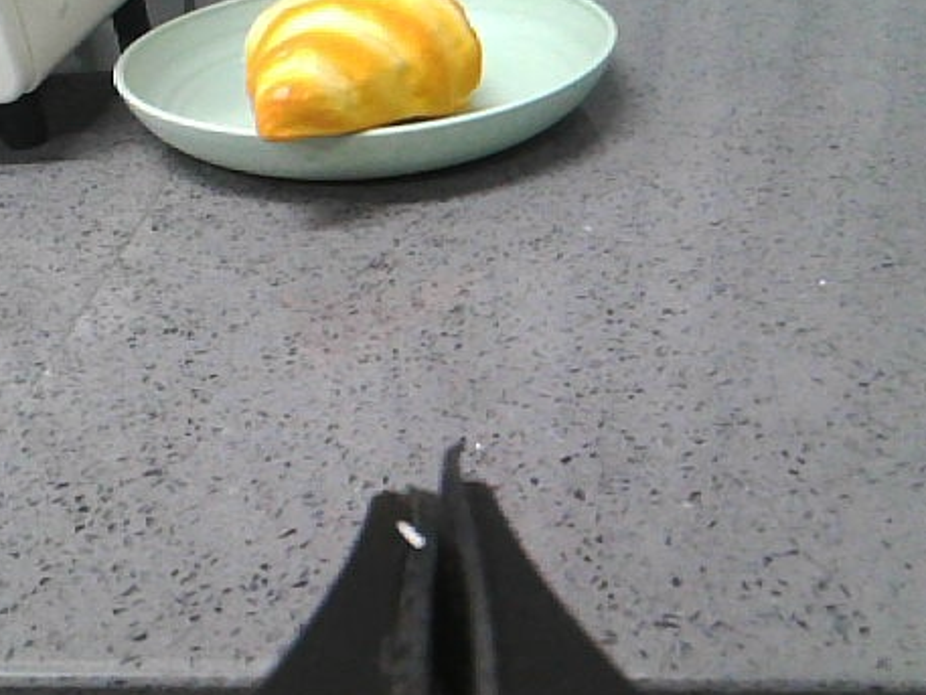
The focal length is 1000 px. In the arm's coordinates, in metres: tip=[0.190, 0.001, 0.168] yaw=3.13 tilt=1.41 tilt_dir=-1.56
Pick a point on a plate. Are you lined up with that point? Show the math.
Plate: at (546, 55)
Spot straight below the gripper: below the image
Gap right in the image ≈ 0.045 m
Gap up in the image ≈ 0.328 m
Image right, in the arm's axes = (cos(yaw), sin(yaw)) = (cos(3.13), sin(3.13)) = (-1.000, 0.012)
Image up, in the arm's axes = (-sin(yaw), cos(yaw)) = (-0.012, -1.000)
Move = gap right × image right + gap up × image up = 0.045 × (-1.000, 0.012) + 0.328 × (-0.012, -1.000) = (-0.049, -0.327) m
New position = tip + move = (0.190, 0.001) + (-0.049, -0.327) = (0.141, -0.326) m
Length of the move = √((-0.049)² + (-0.327)²) = 0.331 m
Lined up (within 0.02 m)? 0.331 ≥ 0.02, so no
